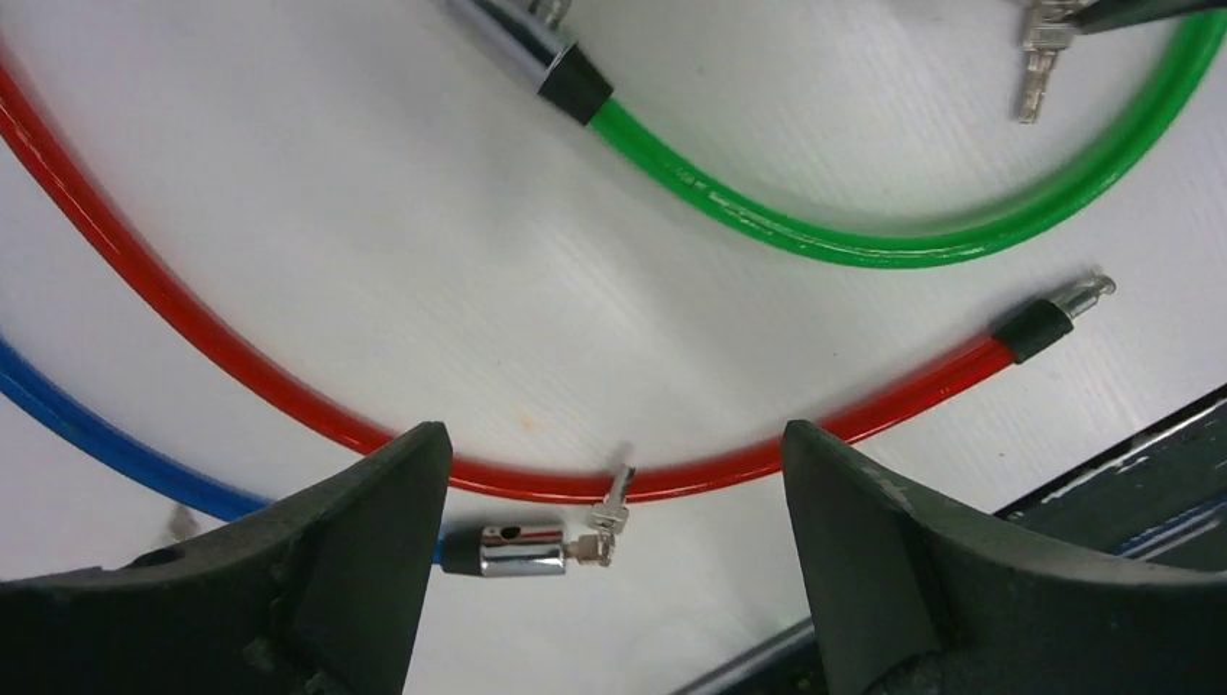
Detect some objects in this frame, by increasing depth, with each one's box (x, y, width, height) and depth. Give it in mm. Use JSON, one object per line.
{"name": "red cable lock", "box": [0, 62, 1016, 442], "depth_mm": 288}
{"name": "silver key", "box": [567, 446, 68, 122], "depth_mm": 297}

